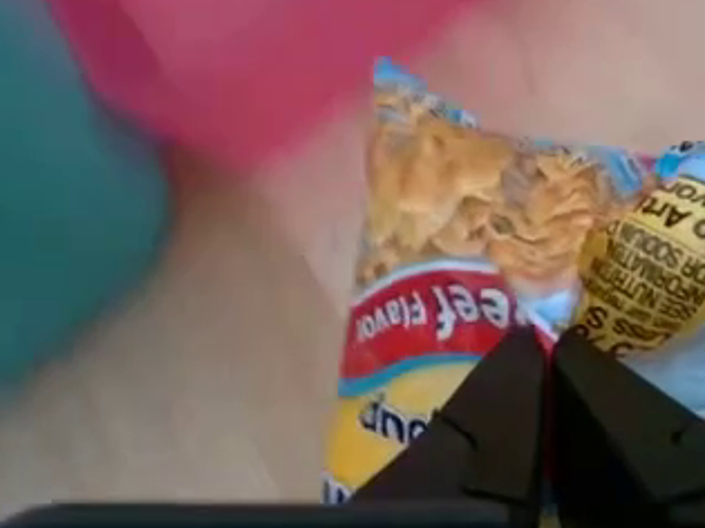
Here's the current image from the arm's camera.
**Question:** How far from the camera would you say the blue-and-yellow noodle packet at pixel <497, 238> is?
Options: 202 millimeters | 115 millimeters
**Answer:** 115 millimeters

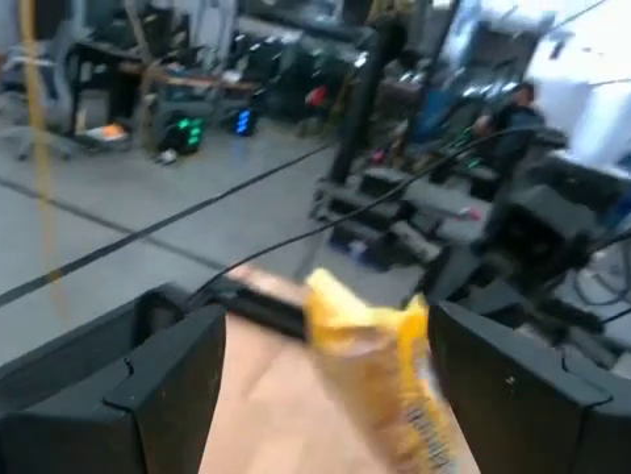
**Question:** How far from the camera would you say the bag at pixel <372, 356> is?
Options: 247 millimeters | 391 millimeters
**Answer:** 247 millimeters

